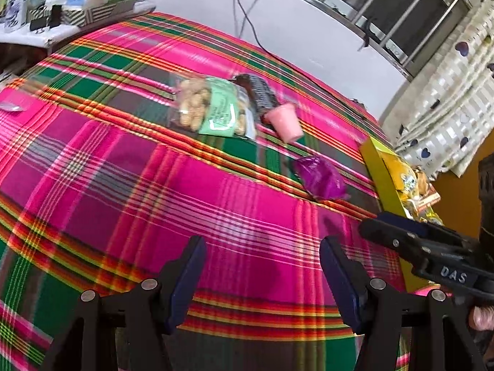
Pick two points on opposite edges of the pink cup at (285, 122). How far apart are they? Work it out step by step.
True size ≈ 4.6 cm
Opposite edges: (277, 107), (295, 140)
Apparent size = sqrt((295 - 277)^2 + (140 - 107)^2) = 38 px
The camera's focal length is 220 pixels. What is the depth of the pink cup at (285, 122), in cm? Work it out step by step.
Distance from the camera = focal length * true size / apparent size = 220 * 4.6 / 38 = 26.6 cm
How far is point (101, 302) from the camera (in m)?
0.06
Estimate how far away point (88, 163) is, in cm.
13.5
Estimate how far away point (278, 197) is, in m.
0.21
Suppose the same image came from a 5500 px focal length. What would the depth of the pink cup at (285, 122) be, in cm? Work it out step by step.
Distance from the camera = focal length * true size / apparent size = 5500 * 4.6 / 38 = 665.8 cm
